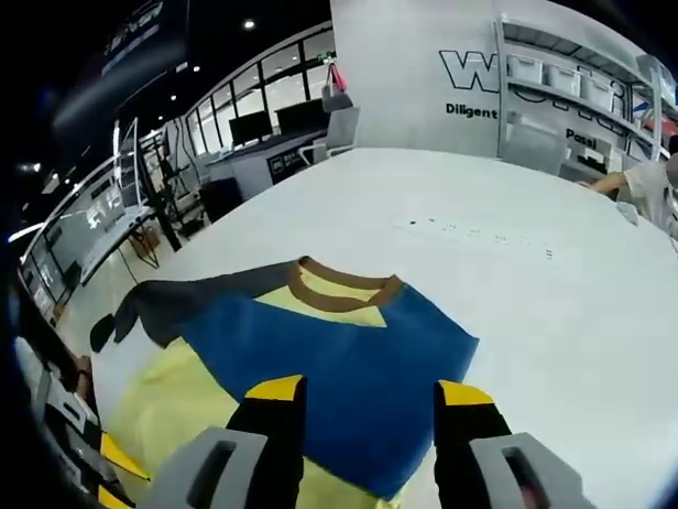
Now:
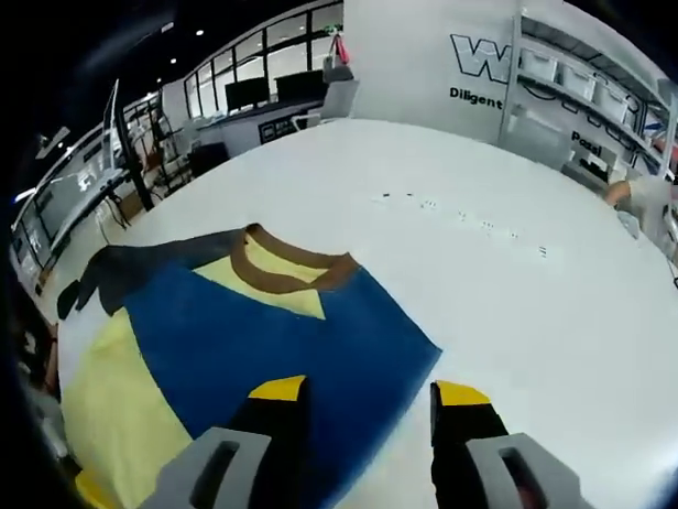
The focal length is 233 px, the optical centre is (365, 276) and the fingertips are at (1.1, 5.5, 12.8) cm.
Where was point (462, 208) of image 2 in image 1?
[478, 225]
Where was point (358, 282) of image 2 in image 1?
[406, 297]
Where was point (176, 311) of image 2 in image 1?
[242, 335]
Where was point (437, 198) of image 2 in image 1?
[456, 219]
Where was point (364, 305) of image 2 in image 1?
[415, 315]
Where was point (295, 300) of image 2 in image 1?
[358, 315]
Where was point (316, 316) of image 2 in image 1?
[379, 326]
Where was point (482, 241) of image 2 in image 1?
[499, 253]
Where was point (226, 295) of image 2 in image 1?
[291, 317]
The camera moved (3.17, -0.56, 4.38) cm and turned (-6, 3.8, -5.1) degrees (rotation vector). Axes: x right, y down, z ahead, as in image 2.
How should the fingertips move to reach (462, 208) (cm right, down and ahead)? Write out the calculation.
Same point in image 1: (478, 225)
Lens distortion: small
With the camera's turn undone = (478, 225) rotated by (6, -3.8, 5.1) degrees = (467, 210)
Disparity in x = 467 − 462 = 5 px, too small to triangulate
Estimated depth ≈ 29.4 cm
Right of the camera ≈ 13.5 cm
Down from the camera ≈ -9.4 cm
Offset = (right, down, depth) − fingertips = (13.5, -9.4, 29.4) − (1.1, 5.5, 12.8) = (12.4, -14.9, 16.6) cm
Would the fingertips close on that exact spot? no
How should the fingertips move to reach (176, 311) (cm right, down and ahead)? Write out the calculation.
Same point in image 1: (242, 335)
Lens distortion: too large to triangulate
Estimated depth ≈ 16.1 cm
Right of the camera ≈ -17.5 cm
Down from the camera ≈ 3.2 cm
Offset = (right, down, depth) − fingertips = (-17.5, 3.2, 16.1) − (1.1, 5.5, 12.8) = (-18.6, -2.3, 3.3) cm
Would the fingertips close on that exact spot? no
